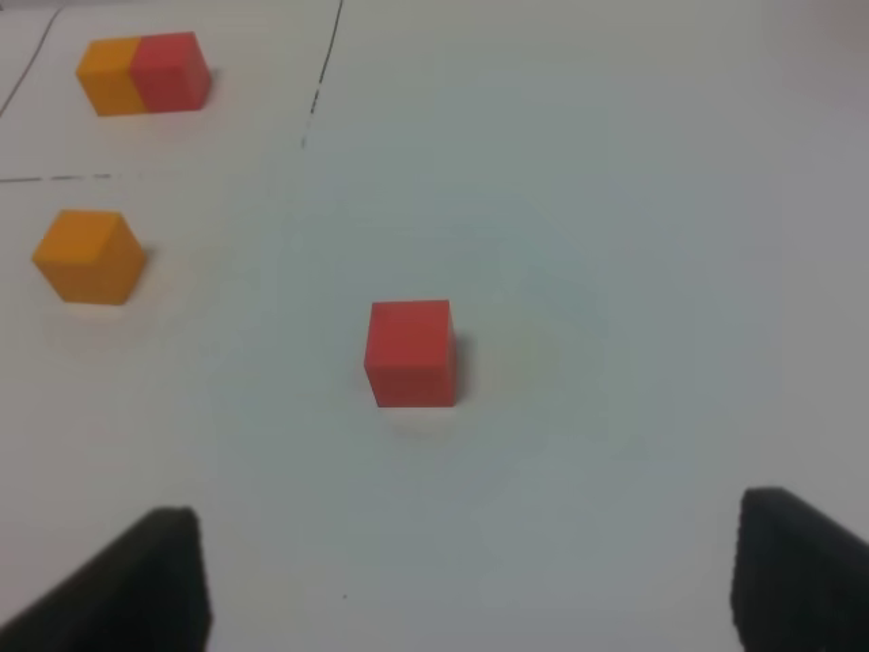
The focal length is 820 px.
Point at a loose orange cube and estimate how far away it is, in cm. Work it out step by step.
Position in the image: (88, 256)
Edges: (86, 303), (92, 211)
Apparent size = sqrt((92 - 86)^2 + (303 - 211)^2) = 92 px
Actual size ≈ 5.5 cm
Distance = focal length * actual size / apparent size = 820 * 5.5 / 92 = 49.0 cm
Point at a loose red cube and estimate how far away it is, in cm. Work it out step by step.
Position in the image: (410, 353)
Edges: (410, 302), (410, 406)
Apparent size = 406 - 302 = 104 px
Actual size ≈ 5.4 cm
Distance = focal length * actual size / apparent size = 820 * 5.4 / 104 = 42.6 cm
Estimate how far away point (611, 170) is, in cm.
51.8
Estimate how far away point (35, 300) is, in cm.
50.4
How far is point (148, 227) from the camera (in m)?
0.54
